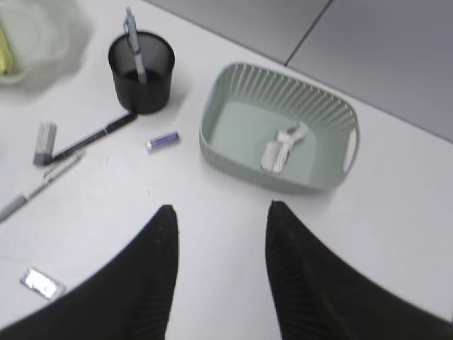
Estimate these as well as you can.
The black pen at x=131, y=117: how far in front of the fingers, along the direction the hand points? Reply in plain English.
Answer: The remaining forward travel before the fingers are even with the black pen at x=131, y=117 is 39.4 cm.
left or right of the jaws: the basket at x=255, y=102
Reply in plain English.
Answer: In the photo, the basket at x=255, y=102 is found to the right of the gripper.
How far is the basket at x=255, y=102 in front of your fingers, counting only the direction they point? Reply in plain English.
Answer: Ignoring sideways offset, the basket at x=255, y=102 is ahead of the fingertips along the gripper's pointing direction by 43.8 cm.
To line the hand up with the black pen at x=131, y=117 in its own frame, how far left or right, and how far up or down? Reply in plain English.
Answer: Aligning the claw with the black pen at x=131, y=117 in the tool frame takes 13.0 cm to the left and 8.6 cm down.
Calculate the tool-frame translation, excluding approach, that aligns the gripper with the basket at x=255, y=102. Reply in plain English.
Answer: In the tool frame, pointing the fingers straight at the basket at x=255, y=102 calls for a shift of 5.8 cm to the right and 7.6 cm down.
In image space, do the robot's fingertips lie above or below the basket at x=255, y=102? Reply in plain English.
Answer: The robot's fingertips appear below the basket at x=255, y=102 in the picture.
